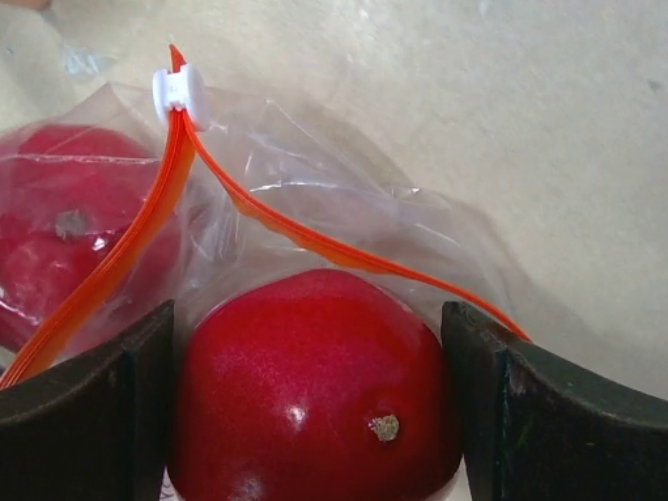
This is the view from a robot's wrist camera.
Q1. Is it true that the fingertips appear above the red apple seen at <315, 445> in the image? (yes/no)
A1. yes

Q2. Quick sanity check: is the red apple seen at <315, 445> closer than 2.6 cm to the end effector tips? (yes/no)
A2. no

